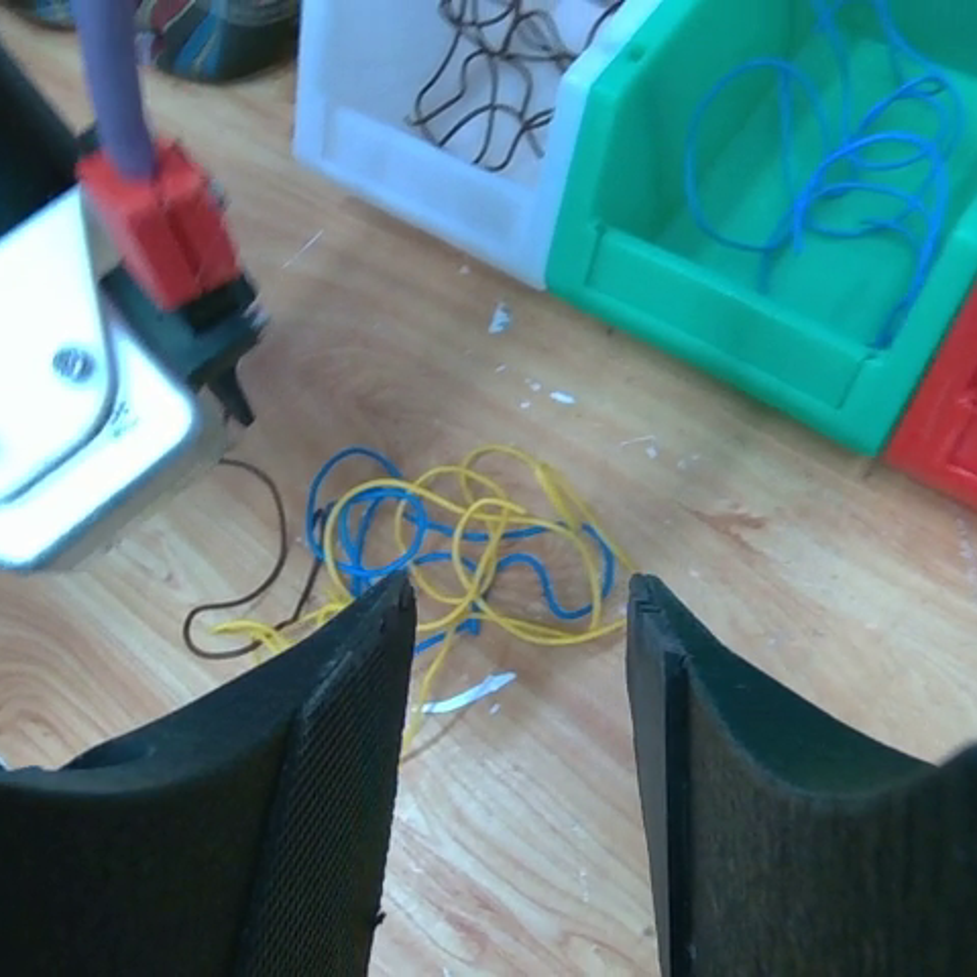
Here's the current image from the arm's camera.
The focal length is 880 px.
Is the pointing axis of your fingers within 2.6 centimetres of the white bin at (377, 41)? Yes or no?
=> No
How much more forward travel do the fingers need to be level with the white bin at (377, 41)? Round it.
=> 25 centimetres
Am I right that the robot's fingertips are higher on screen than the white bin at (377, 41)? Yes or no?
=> No
